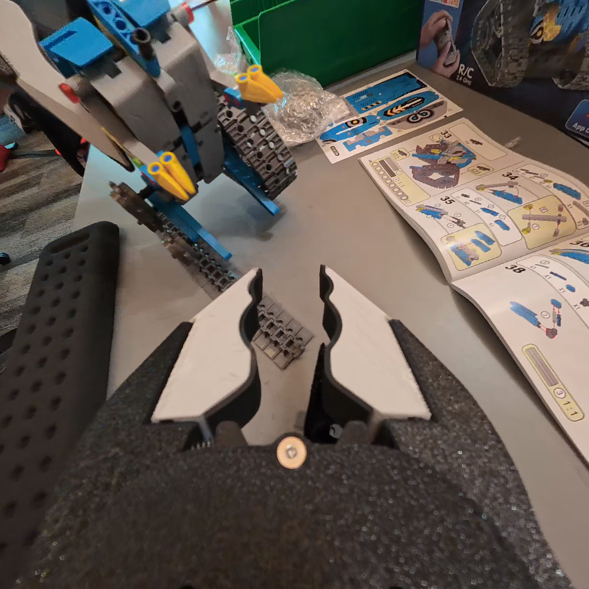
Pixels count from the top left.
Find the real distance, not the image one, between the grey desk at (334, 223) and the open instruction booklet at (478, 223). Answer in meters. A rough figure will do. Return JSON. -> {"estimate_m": 0.12}
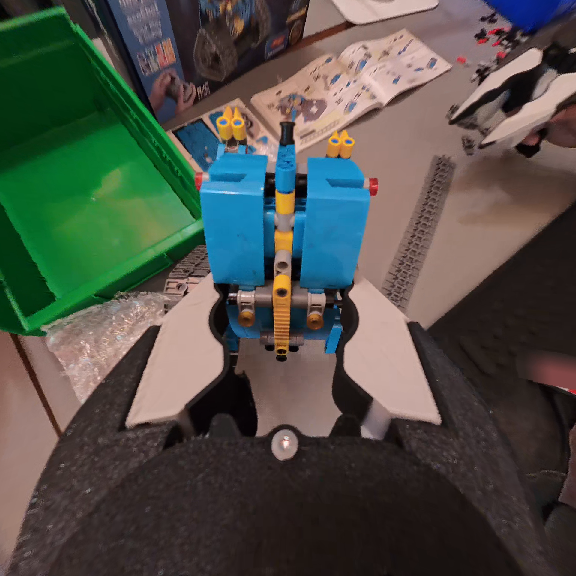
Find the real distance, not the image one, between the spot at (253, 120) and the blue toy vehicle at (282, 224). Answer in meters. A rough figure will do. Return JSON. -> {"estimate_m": 0.37}
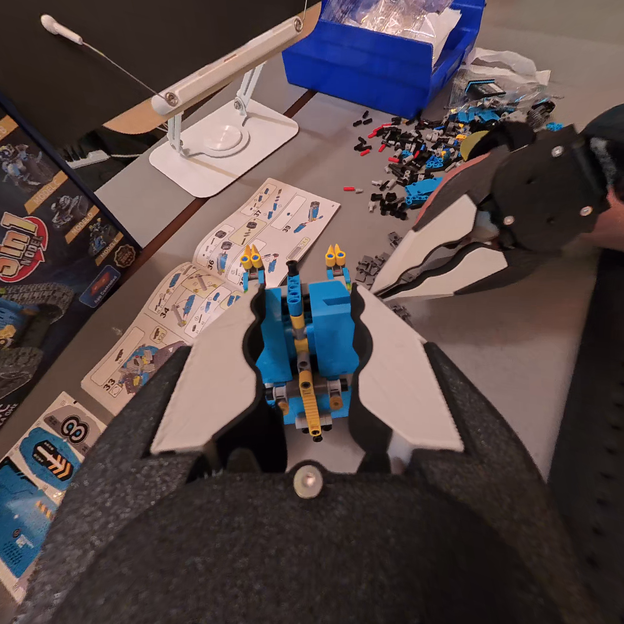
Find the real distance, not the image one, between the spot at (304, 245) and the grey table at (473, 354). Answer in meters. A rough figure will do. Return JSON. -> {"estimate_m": 0.23}
